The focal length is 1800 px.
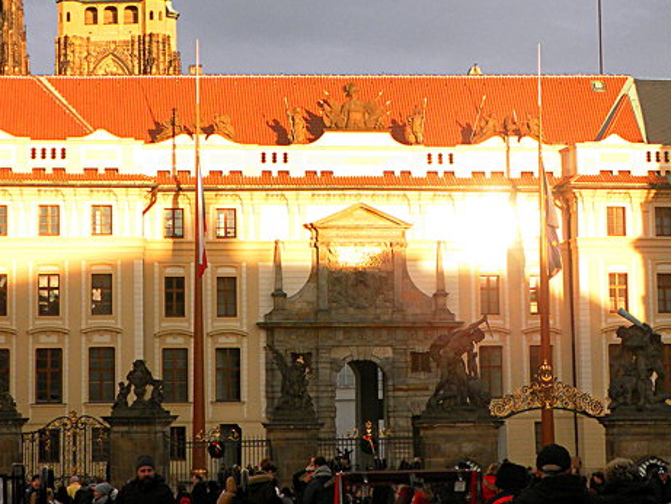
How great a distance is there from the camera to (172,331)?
211ft

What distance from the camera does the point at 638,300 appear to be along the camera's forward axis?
219 ft

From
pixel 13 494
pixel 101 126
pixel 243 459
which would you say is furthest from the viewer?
pixel 101 126

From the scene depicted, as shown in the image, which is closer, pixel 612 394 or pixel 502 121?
pixel 612 394

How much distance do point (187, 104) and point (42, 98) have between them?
5666mm

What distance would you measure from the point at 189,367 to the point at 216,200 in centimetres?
616

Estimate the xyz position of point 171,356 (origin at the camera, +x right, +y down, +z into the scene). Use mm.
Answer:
(-5886, 3723, 64412)

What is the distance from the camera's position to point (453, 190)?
65802 millimetres

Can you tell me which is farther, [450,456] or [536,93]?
[536,93]

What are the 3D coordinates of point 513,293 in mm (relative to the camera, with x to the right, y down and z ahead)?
(6478, 1512, 66026)

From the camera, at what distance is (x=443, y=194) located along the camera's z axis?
65.9 meters

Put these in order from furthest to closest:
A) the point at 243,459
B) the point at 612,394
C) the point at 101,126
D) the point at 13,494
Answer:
1. the point at 101,126
2. the point at 243,459
3. the point at 612,394
4. the point at 13,494

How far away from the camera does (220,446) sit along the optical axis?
44808 millimetres

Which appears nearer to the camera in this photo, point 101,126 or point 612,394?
point 612,394

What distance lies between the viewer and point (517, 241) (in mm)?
65758

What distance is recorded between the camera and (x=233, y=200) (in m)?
65.4

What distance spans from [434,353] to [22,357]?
77.9 ft

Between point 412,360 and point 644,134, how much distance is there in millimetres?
14277

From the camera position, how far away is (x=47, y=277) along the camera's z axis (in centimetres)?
6433

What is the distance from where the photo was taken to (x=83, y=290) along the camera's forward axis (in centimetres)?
6437

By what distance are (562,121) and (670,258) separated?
772 cm

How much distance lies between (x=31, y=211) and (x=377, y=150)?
1287cm

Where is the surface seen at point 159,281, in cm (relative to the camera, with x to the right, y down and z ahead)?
(-633, 107, 6468)
